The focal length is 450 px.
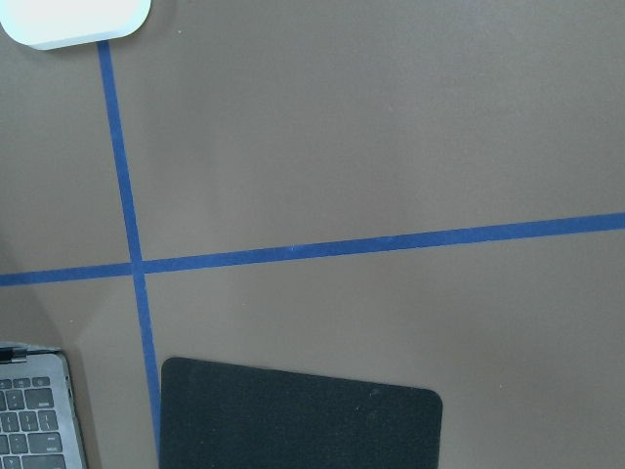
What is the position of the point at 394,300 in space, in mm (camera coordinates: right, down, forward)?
(56, 46, 308)

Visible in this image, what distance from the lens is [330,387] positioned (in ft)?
1.055

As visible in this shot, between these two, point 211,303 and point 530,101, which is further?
point 211,303

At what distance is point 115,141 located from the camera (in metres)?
0.341

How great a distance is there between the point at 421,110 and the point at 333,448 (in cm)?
24.3

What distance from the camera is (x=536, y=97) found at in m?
0.279

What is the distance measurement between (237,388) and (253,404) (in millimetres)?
16

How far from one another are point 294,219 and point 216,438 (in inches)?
7.03

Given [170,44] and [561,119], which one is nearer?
[561,119]

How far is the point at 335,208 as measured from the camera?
311mm

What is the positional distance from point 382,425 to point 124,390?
203 millimetres

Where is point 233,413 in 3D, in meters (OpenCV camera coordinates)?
(-0.059, 0.136, 0.339)

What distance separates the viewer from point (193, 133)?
12.89 inches

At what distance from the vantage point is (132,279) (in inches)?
13.71

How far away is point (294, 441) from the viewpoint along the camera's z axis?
0.330 meters

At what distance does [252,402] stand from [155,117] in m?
0.222

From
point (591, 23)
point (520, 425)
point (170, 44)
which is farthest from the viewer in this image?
point (170, 44)

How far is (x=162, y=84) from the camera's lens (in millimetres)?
329

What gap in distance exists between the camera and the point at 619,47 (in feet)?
0.876

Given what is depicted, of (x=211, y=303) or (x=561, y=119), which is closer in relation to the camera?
(x=561, y=119)

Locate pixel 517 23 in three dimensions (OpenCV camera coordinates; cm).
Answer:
(12.6, -12.9, 27.7)

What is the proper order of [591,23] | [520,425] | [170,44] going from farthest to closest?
1. [170,44]
2. [520,425]
3. [591,23]

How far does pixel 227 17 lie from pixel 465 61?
0.541ft
